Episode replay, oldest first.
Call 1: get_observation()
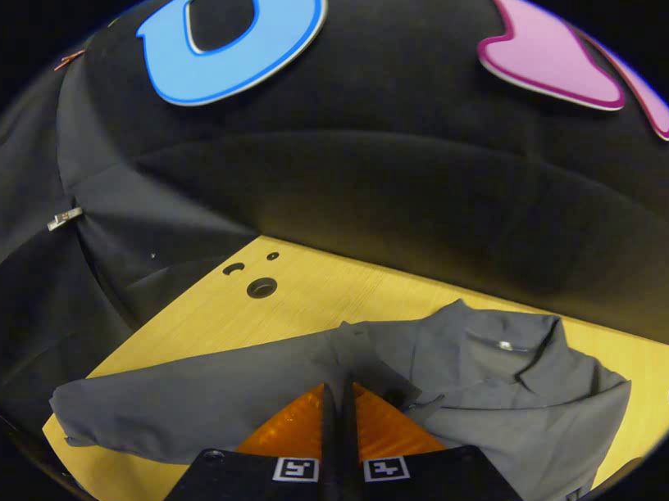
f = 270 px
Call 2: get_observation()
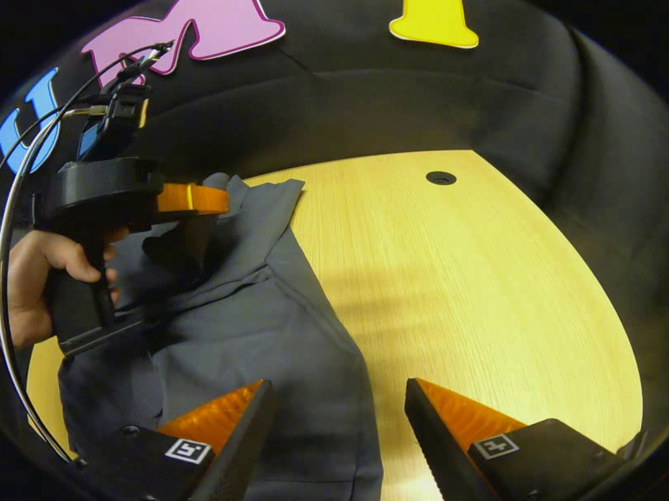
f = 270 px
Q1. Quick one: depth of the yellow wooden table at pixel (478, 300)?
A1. 0.234 m.

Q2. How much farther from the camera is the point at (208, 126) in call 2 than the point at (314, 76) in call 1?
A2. 0.210 m.

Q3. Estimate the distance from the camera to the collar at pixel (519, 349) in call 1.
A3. 0.250 m.

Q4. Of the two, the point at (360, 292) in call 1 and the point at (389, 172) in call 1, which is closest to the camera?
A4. The point at (389, 172) in call 1.

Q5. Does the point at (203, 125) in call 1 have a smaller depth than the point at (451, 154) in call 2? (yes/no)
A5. Yes.

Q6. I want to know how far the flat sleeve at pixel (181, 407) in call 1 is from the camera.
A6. 0.230 m.

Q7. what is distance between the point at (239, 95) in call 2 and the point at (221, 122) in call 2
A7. 0.071 m.

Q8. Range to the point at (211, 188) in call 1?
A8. 0.436 m.

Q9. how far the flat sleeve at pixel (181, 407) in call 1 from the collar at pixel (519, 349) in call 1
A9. 0.439 m.

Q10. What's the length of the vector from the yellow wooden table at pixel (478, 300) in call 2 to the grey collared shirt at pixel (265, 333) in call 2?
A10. 0.220 m.

